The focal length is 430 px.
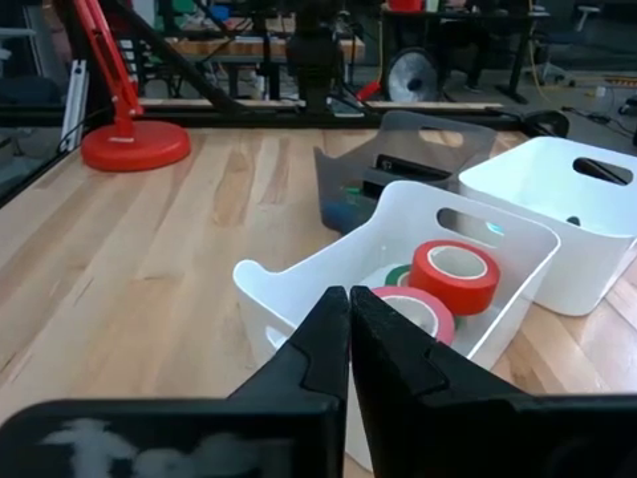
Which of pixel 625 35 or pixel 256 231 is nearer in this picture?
pixel 256 231

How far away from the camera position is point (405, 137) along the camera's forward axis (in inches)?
27.54

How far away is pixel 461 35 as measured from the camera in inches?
147.62

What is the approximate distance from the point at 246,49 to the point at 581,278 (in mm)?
1532

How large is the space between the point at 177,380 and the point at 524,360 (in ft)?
0.792

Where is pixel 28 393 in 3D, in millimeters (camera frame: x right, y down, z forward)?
(-184, 98, 270)

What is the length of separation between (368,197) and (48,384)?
32.1cm

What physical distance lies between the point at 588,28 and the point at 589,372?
16.344ft

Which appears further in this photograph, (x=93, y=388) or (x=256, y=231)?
(x=256, y=231)

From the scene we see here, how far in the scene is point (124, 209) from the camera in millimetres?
480

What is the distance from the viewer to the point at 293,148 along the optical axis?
65.9 cm

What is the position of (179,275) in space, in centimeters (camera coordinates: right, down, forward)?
(-12.2, 3.2, 38.0)

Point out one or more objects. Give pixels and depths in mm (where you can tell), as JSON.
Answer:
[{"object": "blue-green roll", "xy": [345, 207], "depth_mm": 462}, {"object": "black stapler", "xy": [405, 169]}]

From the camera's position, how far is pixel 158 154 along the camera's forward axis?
0.573 m

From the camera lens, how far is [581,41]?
13.681 feet

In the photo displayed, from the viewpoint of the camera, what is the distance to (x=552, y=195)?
0.476m

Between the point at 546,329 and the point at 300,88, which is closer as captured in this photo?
the point at 546,329

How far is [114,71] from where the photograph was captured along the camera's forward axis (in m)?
0.585
